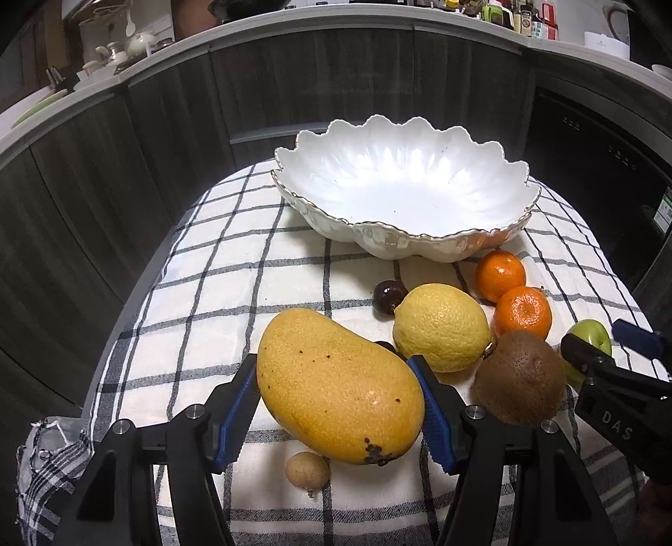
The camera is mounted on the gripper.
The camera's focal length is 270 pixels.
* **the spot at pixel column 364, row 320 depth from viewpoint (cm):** 20
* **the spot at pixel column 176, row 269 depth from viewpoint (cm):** 25
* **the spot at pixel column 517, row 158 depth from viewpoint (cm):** 73
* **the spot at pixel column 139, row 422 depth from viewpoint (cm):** 14
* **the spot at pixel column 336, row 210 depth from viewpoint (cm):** 29
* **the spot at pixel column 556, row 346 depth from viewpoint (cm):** 16
